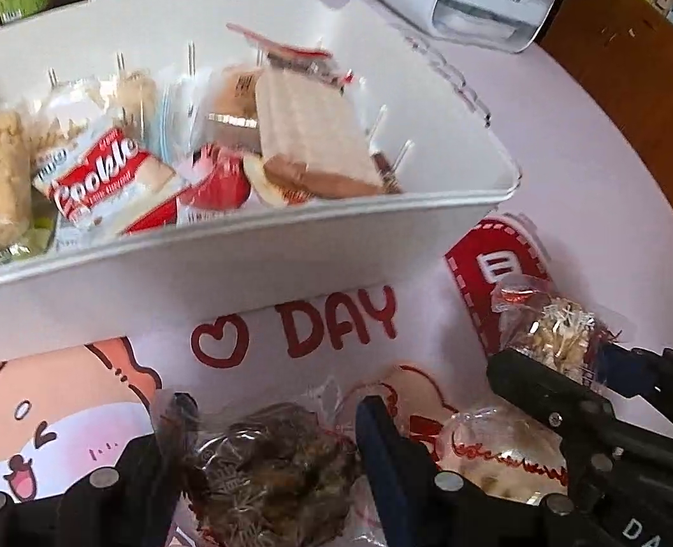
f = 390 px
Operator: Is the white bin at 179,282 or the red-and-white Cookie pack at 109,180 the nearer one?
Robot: The white bin is closer.
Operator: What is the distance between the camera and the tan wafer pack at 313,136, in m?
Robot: Depth: 0.183 metres.
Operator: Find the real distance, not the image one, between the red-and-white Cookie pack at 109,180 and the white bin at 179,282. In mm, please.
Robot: The distance is about 75 millimetres.
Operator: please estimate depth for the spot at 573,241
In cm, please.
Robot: 30.4 centimetres from the camera.
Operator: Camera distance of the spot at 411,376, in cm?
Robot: The camera is 20.2 centimetres from the spot at 411,376.
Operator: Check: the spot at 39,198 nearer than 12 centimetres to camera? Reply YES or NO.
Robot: NO
